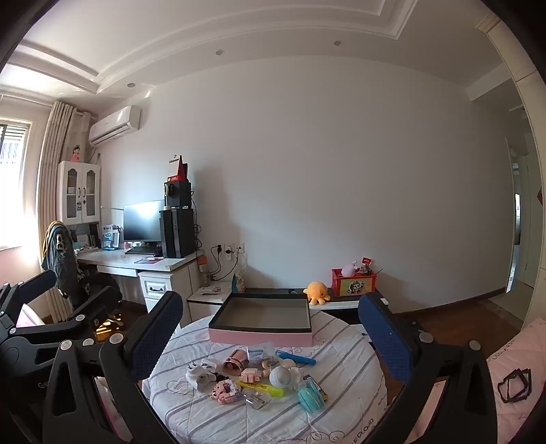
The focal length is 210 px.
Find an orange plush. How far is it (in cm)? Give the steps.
Location: (317, 292)
Edges: (311, 282), (323, 304)
Size in the image = √((323 - 311)² + (304 - 282)²) = 25 px
True size ≈ 17.9 cm
Distance from the camera = focal length · true size / size in the image = 210 · 17.9 / 25 = 150.4 cm
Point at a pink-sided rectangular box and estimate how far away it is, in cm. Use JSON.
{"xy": [247, 319], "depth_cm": 64.7}
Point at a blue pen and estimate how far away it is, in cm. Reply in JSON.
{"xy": [283, 355], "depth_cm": 44.1}
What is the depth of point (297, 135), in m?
1.624
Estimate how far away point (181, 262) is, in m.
1.415
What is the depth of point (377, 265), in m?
1.637
